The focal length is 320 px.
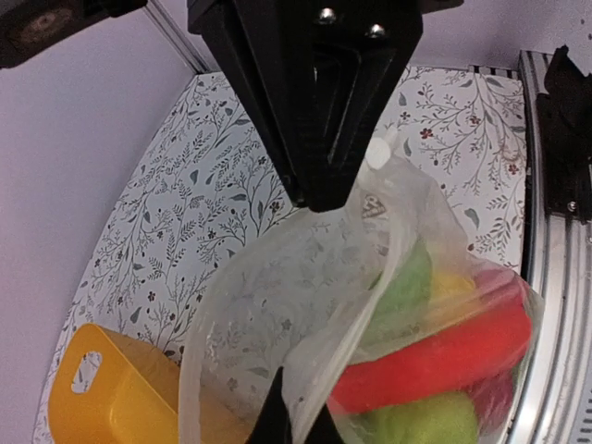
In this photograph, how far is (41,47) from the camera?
0.201 ft

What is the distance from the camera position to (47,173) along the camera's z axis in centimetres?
46.7

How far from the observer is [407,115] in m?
0.42

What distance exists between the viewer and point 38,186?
0.46 metres

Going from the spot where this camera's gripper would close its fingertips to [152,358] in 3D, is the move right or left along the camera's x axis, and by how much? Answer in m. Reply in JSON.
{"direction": "left", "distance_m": 0.175}

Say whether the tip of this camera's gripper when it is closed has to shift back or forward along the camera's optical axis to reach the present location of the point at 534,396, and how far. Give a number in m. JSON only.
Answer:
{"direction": "forward", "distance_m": 0.127}

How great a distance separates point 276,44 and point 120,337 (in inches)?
15.23

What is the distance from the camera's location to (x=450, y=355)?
0.16 metres

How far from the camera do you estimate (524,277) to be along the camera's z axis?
281 mm

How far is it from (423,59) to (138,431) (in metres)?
0.79

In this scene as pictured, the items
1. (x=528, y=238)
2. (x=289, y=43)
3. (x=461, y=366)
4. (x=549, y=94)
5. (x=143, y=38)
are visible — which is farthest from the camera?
(x=143, y=38)

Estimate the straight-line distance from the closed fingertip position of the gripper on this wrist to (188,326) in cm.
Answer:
36.1

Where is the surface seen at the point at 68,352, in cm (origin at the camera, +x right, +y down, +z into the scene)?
(-30.2, 18.1, 32.4)

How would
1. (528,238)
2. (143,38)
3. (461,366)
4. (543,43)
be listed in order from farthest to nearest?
(143,38), (543,43), (528,238), (461,366)

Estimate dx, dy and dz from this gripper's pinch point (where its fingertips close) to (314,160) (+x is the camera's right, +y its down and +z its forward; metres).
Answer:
(0.006, -0.070, 0.003)

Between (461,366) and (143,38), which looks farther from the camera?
(143,38)

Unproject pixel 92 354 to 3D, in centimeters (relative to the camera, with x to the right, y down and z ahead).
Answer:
(-36.5, 24.8, 45.6)

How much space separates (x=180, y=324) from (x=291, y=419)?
0.40 m

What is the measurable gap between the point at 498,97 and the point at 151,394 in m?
0.67

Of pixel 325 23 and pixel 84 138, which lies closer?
pixel 325 23

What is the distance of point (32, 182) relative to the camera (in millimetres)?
443

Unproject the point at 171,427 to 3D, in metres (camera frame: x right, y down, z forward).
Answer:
(-0.166, 0.286, 0.343)

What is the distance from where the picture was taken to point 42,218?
47.0 centimetres

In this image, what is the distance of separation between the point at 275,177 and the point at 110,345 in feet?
1.13

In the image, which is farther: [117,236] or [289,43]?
[117,236]

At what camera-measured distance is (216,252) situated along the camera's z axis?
0.44 metres

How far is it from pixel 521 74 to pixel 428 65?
177 mm
